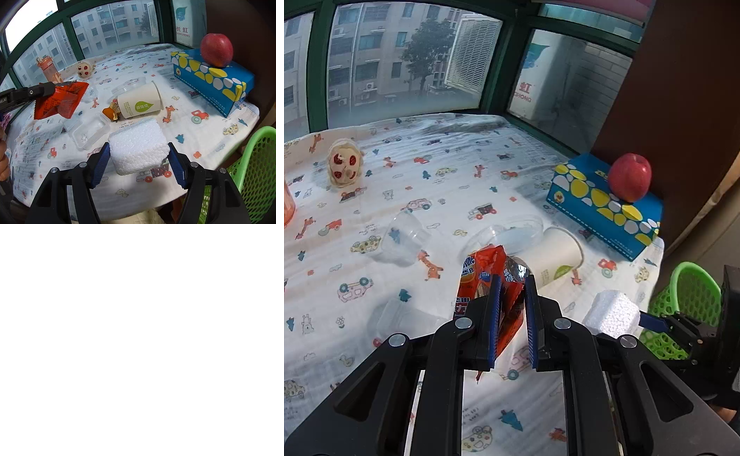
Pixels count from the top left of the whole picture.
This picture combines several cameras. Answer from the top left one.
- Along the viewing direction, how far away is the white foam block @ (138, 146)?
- Roughly 105 mm.
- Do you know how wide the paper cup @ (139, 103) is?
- Roughly 52 mm.
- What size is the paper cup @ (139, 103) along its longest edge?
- Roughly 79 mm.
